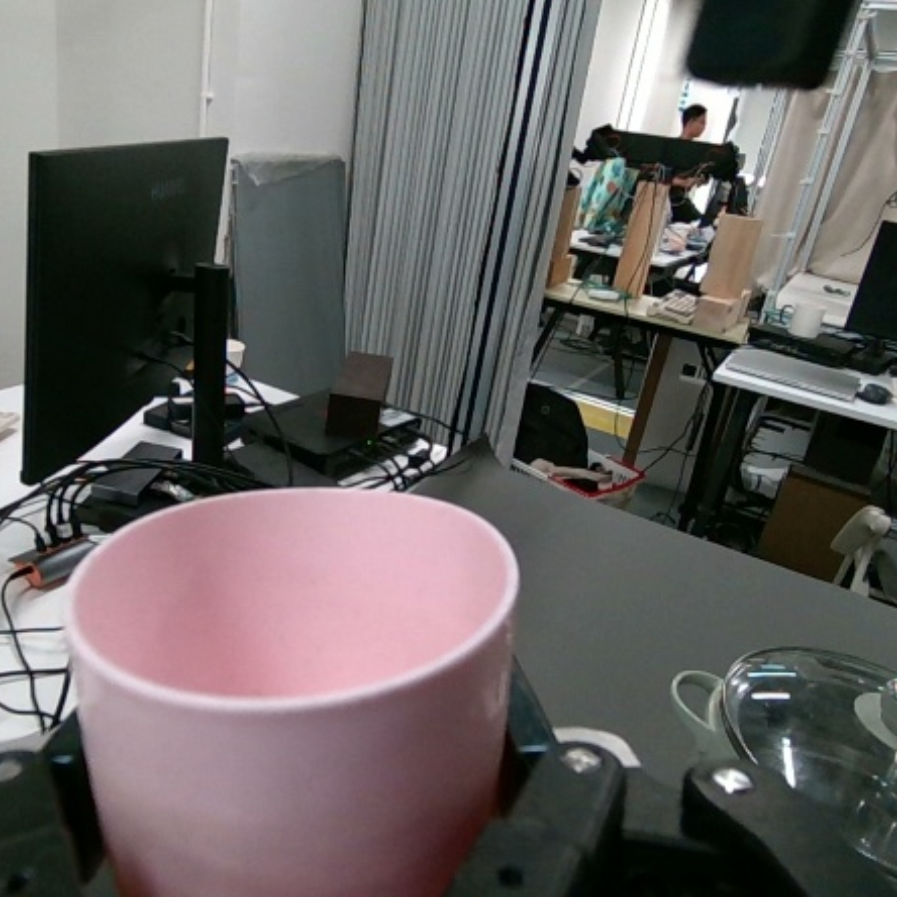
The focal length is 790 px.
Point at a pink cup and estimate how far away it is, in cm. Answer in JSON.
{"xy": [291, 653], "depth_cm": 15.2}
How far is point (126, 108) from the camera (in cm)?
232.8
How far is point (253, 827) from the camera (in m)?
0.093
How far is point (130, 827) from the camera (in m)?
0.102
